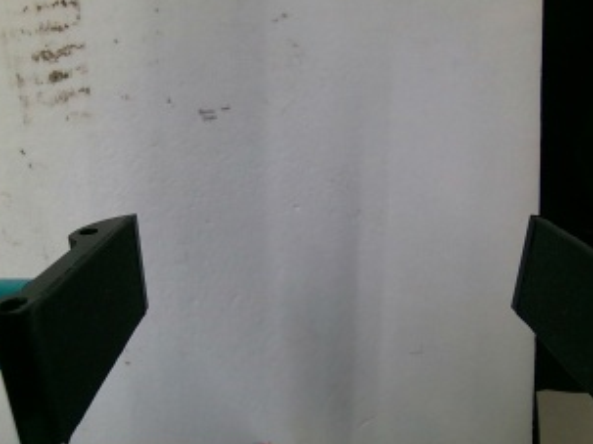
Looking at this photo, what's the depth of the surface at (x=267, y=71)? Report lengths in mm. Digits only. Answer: 211
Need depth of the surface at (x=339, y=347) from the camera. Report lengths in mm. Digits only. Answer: 230
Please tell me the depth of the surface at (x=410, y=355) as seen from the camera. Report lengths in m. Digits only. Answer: 0.228
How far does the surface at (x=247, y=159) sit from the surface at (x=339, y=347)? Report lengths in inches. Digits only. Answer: 4.4
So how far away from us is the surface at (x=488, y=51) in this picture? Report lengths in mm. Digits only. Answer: 204
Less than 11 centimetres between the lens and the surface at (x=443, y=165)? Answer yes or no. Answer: no
